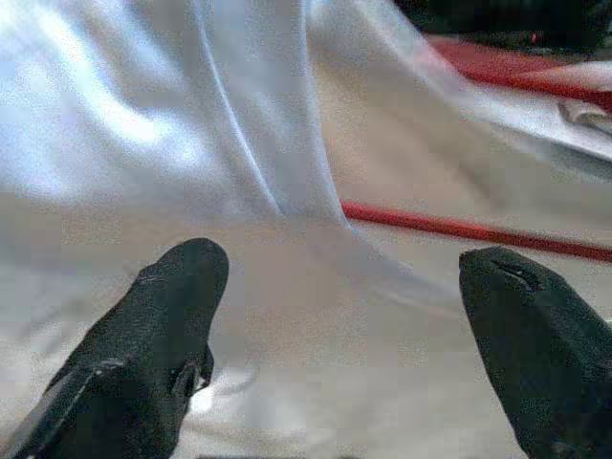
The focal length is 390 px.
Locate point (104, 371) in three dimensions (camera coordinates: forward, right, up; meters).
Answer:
(0.065, -0.034, -0.024)

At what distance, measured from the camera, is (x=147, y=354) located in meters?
0.064

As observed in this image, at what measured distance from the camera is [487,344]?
0.292 feet

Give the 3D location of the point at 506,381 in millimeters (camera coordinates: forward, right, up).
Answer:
(82, 42, -32)

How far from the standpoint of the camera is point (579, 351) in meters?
0.062

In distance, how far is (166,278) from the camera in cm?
7.8

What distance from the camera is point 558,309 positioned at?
6.9 cm

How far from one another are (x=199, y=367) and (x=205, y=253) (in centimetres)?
2.5

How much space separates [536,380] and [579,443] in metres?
0.012

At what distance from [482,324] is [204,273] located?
0.210ft

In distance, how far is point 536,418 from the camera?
0.073 meters

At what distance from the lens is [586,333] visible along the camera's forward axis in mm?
64

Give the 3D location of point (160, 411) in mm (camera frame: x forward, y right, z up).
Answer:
(63, -24, -30)

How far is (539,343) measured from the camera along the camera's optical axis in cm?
7.1

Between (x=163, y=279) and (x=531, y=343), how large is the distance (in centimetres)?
7.3

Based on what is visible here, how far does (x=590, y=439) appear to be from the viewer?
61 millimetres
